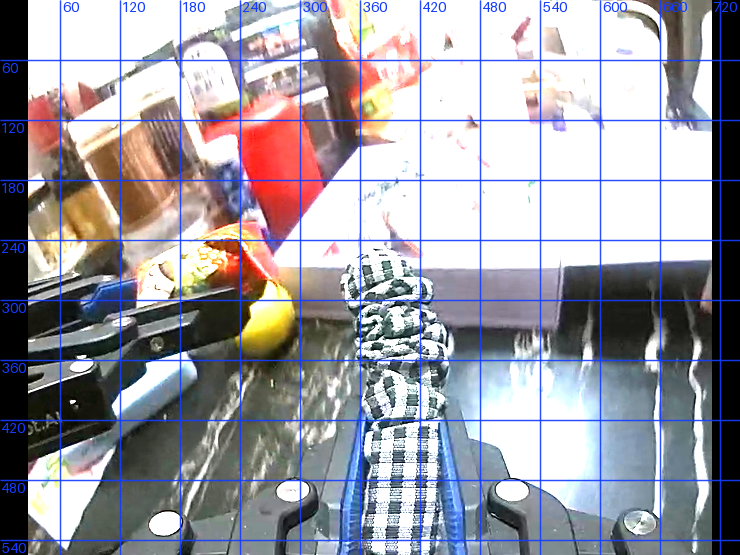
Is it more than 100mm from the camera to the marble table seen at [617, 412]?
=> Yes
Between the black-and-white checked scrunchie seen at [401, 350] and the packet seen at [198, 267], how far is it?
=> 79mm
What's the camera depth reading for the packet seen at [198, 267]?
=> 142mm
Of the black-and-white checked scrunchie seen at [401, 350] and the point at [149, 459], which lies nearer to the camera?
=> The black-and-white checked scrunchie seen at [401, 350]
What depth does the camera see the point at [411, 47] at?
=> 543mm
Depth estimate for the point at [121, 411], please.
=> 289mm
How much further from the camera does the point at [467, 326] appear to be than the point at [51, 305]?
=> 174mm
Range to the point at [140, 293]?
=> 141mm
